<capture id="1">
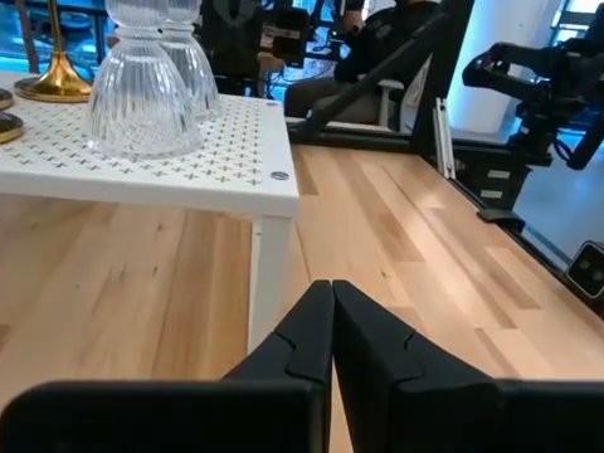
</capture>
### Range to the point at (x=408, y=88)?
790 mm

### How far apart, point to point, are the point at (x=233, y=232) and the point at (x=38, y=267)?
189 mm

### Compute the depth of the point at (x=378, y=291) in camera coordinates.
393 mm

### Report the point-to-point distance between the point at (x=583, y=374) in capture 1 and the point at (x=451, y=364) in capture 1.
350 mm

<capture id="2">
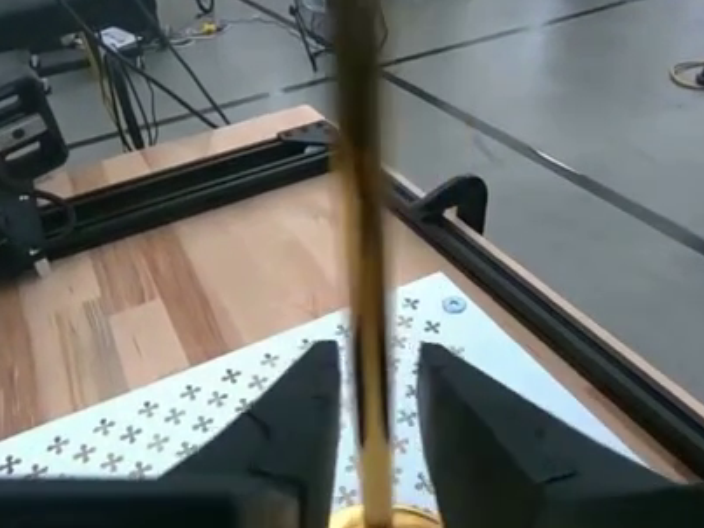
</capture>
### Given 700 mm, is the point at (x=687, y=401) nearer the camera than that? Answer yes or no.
yes

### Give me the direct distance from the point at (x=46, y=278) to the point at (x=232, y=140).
263 mm

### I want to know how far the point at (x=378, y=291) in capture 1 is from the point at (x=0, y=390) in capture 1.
301 mm

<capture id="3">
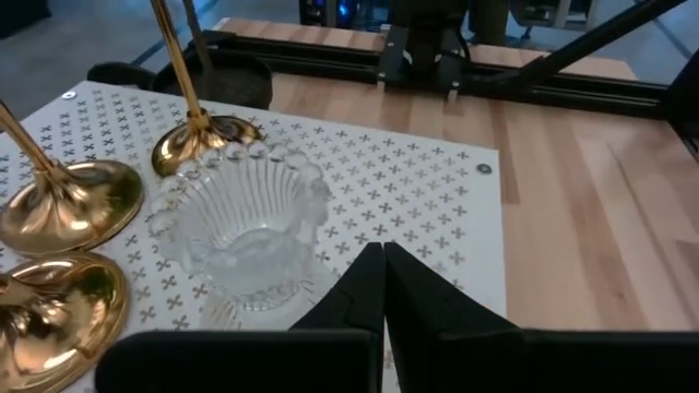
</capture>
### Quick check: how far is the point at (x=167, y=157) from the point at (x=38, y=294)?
101 mm

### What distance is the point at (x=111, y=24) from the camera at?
2942 mm

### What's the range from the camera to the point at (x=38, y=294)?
142 mm

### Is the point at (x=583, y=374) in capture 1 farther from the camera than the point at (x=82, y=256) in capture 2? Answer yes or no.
no

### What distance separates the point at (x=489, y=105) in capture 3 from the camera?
553 mm

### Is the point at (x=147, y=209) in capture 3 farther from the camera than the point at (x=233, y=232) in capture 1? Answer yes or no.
no

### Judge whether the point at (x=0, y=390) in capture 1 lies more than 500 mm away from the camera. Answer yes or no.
no

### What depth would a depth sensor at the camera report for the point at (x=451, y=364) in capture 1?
63 mm

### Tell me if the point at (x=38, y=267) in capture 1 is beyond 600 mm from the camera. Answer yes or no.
no

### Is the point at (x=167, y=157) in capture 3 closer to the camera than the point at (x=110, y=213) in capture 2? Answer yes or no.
yes

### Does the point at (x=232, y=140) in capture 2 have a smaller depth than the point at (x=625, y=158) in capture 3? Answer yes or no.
no

